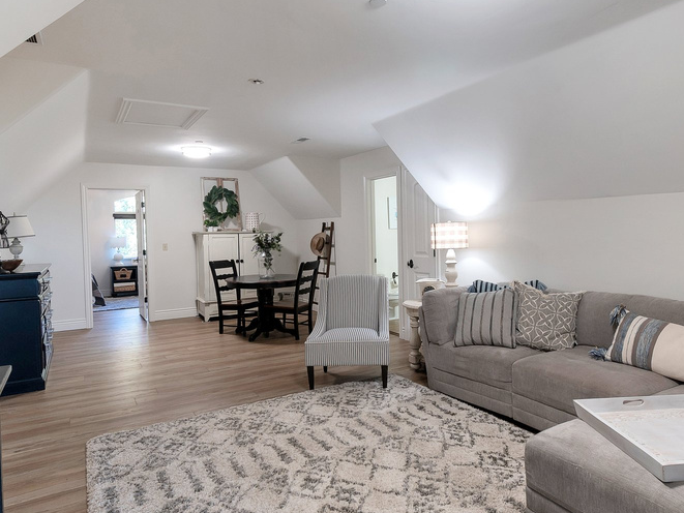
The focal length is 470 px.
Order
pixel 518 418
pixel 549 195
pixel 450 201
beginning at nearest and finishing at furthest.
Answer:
pixel 518 418 → pixel 549 195 → pixel 450 201

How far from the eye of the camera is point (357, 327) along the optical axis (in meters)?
4.28

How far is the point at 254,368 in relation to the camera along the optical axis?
4702mm

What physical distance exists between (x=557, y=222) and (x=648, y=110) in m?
1.29

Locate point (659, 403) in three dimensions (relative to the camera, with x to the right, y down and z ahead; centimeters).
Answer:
(139, 64, 200)

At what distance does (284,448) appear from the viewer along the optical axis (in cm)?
293

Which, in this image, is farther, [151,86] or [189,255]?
[189,255]

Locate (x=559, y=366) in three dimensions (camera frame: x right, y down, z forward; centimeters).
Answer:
(132, 66, 279)

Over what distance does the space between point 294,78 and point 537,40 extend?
1.63 m

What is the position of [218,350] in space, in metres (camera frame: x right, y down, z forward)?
(-1.38, 1.05, 5.52)

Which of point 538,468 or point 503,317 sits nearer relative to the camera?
point 538,468

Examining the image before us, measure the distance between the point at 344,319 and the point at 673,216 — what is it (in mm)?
2674

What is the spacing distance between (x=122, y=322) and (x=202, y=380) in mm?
3772

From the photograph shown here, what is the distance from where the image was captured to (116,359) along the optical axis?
5289 mm

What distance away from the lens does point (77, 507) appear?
2457mm

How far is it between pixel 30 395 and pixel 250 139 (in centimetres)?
321

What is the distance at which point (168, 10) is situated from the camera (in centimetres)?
233

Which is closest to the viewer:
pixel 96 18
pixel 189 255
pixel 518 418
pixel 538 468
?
pixel 538 468

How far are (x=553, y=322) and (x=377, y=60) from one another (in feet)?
7.05

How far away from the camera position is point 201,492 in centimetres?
249

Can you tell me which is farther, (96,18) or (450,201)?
(450,201)

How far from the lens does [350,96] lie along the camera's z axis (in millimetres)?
3771

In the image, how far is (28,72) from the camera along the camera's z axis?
9.92ft
